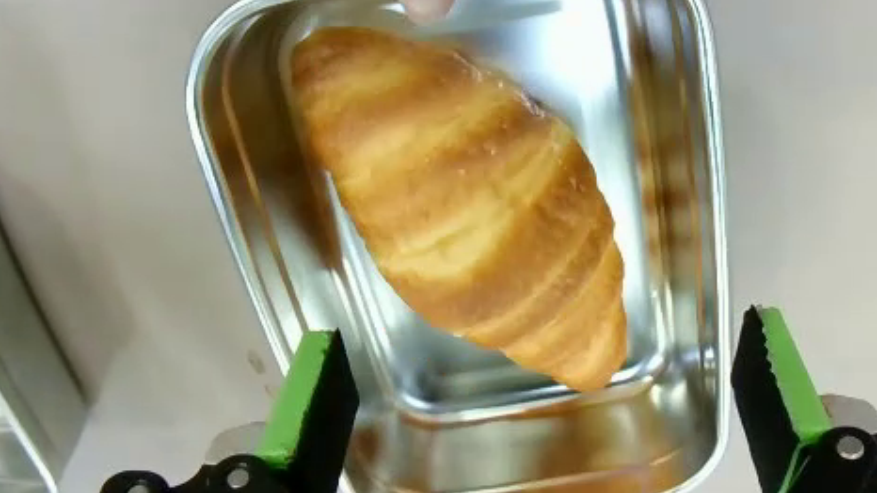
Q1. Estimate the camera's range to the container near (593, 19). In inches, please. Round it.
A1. 8

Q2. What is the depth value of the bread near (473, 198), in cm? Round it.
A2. 18

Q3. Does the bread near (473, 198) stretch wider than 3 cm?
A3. yes

